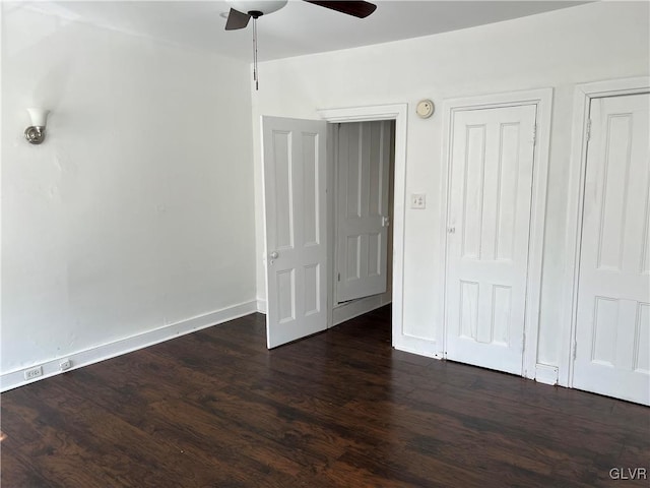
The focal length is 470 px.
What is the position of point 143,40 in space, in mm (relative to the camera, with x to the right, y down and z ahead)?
(-1501, -1686, 3910)

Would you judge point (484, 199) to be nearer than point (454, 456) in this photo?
No

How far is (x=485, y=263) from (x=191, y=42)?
308 cm

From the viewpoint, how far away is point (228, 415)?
118 inches

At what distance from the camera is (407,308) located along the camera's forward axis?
162 inches

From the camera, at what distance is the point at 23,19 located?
3.21m

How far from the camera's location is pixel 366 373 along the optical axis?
3.63 metres

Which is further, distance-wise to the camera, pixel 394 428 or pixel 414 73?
pixel 414 73

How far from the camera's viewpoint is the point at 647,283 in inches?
120

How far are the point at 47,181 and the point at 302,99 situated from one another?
2312mm

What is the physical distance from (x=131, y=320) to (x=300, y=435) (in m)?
2.04

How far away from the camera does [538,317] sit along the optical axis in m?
3.47

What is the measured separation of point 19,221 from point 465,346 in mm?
3450

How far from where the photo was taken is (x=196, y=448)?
104 inches

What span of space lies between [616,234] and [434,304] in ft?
4.73

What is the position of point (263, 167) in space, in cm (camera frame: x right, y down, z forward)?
(-50, -63, 387)

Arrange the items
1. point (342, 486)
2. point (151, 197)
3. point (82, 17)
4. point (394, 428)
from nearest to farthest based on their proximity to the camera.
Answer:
point (342, 486) → point (394, 428) → point (82, 17) → point (151, 197)

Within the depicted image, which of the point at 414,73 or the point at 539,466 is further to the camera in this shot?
the point at 414,73

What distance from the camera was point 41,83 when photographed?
3.35 metres

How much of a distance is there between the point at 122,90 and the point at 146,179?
732mm

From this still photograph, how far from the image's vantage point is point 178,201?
4344mm

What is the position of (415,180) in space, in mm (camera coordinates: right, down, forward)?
(755, -528, 3924)

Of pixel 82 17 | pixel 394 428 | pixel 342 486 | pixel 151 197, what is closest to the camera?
pixel 342 486
